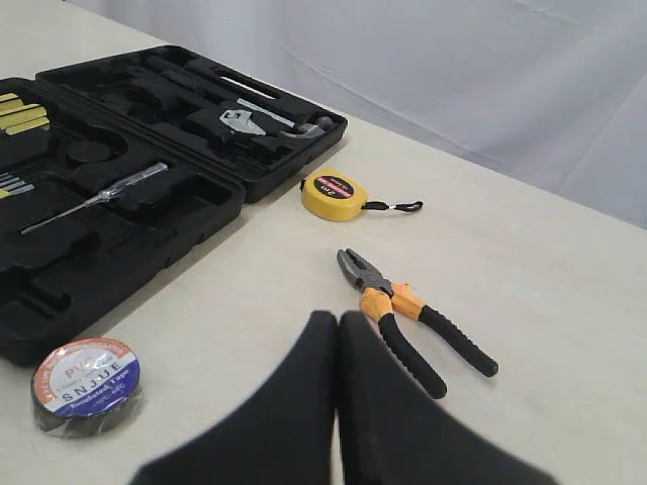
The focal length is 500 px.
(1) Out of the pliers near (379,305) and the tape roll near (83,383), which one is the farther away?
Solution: the pliers
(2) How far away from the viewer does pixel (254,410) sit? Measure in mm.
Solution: 73 millimeters
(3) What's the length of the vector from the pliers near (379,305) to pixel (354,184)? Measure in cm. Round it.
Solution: 16 centimeters
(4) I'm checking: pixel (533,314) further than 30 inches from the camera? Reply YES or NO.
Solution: NO
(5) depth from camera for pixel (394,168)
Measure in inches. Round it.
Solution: 23 inches
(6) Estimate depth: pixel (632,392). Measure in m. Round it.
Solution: 0.38 meters
